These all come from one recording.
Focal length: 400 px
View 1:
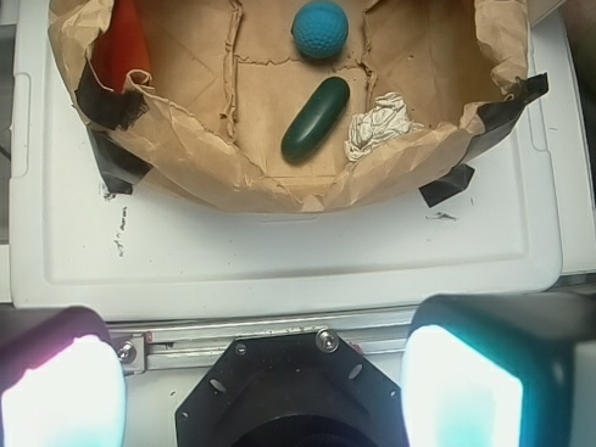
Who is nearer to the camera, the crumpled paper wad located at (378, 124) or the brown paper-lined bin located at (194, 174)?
The brown paper-lined bin

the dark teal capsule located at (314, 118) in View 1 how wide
2.8 cm

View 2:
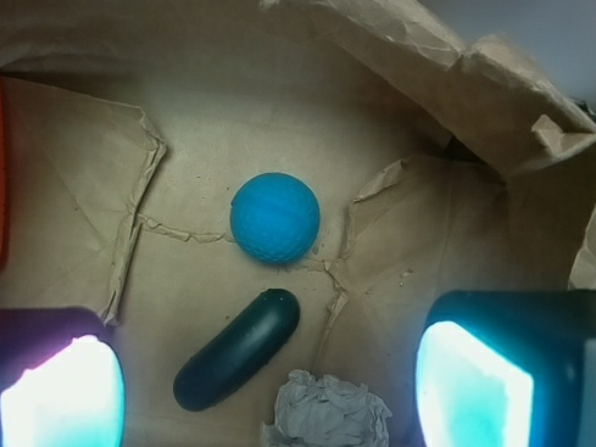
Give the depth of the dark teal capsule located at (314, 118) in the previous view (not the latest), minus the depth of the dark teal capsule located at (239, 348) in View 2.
10.6 cm

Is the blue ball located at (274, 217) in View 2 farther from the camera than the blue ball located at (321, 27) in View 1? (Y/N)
N

